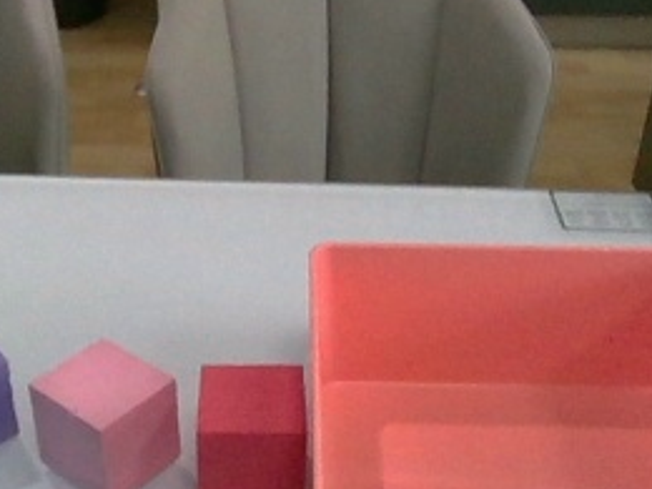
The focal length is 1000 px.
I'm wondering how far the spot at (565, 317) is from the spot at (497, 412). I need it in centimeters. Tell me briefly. Roughly 7.3 centimeters.
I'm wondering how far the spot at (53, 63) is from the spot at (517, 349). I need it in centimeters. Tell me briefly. Roughly 69.1 centimeters.
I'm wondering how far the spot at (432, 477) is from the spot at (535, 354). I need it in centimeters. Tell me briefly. Roughly 11.8 centimeters.
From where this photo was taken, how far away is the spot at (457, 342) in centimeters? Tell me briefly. Close to 65.0 centimeters.
